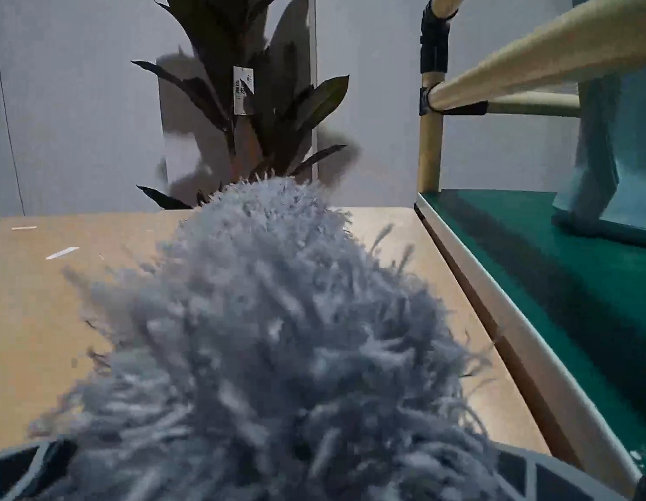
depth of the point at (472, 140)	5.0 feet
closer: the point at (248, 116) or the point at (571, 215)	the point at (571, 215)
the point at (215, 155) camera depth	4.6 feet
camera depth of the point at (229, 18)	3.6 feet
